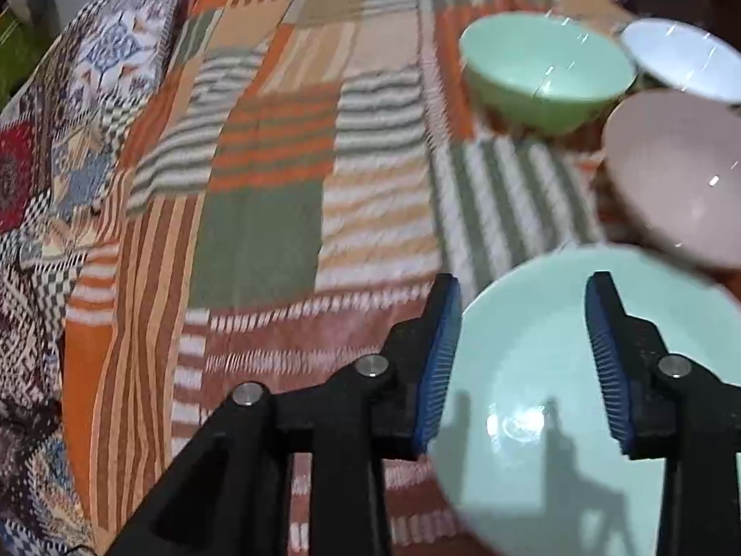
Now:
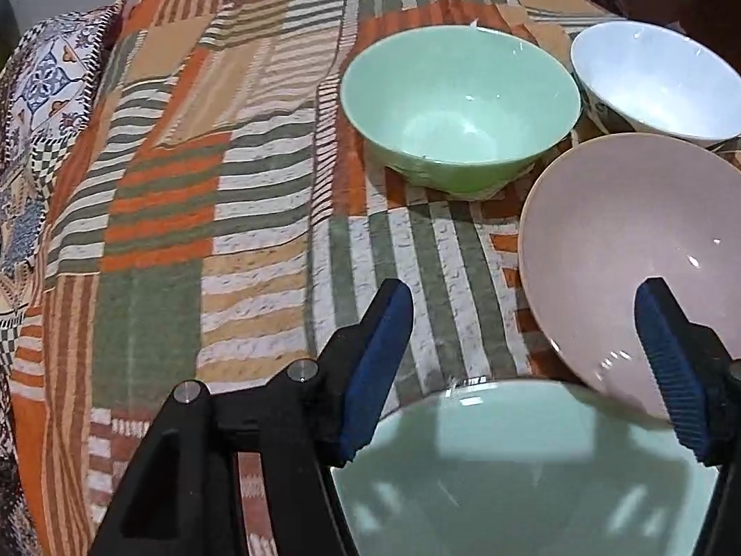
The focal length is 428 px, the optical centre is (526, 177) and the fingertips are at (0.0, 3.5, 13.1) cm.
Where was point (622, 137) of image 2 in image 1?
[666, 94]
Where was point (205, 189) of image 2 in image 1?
[321, 125]
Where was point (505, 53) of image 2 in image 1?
[573, 35]
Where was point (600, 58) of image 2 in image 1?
[641, 45]
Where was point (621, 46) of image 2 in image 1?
[657, 36]
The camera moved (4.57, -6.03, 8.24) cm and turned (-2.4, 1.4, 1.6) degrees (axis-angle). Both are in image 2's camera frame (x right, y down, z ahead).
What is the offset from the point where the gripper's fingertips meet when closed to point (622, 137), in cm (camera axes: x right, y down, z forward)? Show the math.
Match in image 1: (666, 94)
Lens distortion: too large to triangulate
Estimated depth ~ 23.3 cm
Right of the camera ~ 5.4 cm
Down from the camera ~ -2.2 cm
From the fingertips = (right, down, depth) - fingertips = (5.4, -2.2, 23.3) - (0.0, 3.5, 13.1) = (5.4, -5.7, 10.2) cm
Would the fingertips close on that exact spot? no
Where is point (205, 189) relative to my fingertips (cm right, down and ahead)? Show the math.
Match in image 1: (321, 125)
Lens distortion: too large to triangulate
Estimated depth ~ 23.8 cm
Right of the camera ~ -22.6 cm
Down from the camera ~ 0.8 cm
From the fingertips = (right, down, depth) - fingertips = (-22.6, 0.8, 23.8) - (0.0, 3.5, 13.1) = (-22.6, -2.7, 10.7) cm
Would the fingertips close on that exact spot? no
